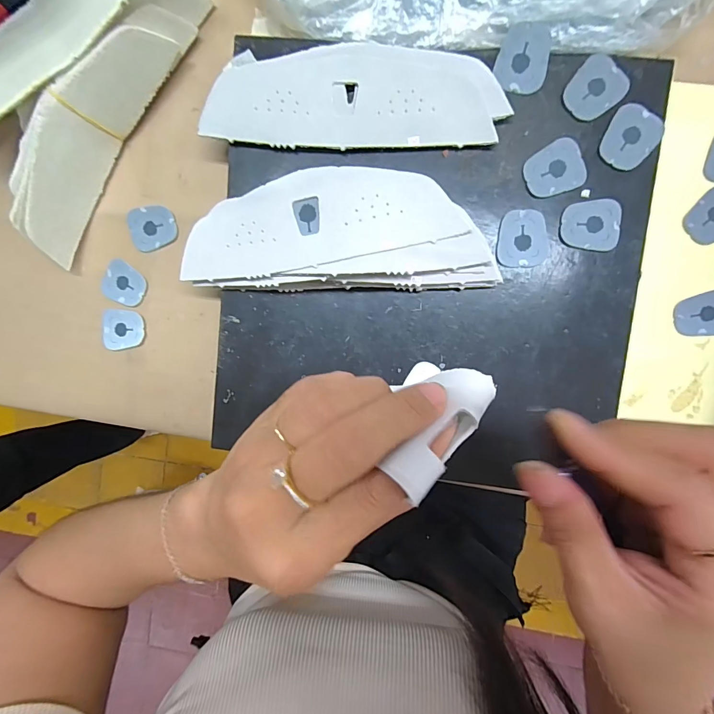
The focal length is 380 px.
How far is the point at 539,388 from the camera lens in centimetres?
27.5

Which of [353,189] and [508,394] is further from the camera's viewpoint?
[508,394]

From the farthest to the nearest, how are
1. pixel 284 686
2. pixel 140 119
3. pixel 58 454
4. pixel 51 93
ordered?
pixel 58 454, pixel 140 119, pixel 51 93, pixel 284 686

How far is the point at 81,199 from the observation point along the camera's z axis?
301 millimetres

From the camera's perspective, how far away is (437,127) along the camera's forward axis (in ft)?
0.843

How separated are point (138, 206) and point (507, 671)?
15.49 inches

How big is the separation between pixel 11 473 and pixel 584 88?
0.959 m

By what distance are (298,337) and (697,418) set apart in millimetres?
309

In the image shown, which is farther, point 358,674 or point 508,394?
point 508,394

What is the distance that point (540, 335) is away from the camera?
0.272 meters

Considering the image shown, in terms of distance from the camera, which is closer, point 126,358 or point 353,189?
point 353,189

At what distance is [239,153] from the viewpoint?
0.908 feet

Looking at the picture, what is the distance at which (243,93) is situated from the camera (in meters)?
0.266

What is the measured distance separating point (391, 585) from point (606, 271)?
30.4 cm

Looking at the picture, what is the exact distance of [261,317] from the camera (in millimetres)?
289

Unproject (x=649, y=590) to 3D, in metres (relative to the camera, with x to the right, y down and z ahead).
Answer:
(0.105, 0.084, 0.136)

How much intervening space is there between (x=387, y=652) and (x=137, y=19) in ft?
1.450

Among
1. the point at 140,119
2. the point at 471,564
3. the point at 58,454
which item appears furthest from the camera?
the point at 58,454

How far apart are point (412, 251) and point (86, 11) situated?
0.270 meters

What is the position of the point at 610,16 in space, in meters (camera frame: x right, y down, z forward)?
(0.158, -0.212, 0.236)

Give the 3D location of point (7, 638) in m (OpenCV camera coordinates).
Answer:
(-0.198, 0.159, 0.214)

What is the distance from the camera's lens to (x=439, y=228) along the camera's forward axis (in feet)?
0.810

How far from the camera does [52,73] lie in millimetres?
254
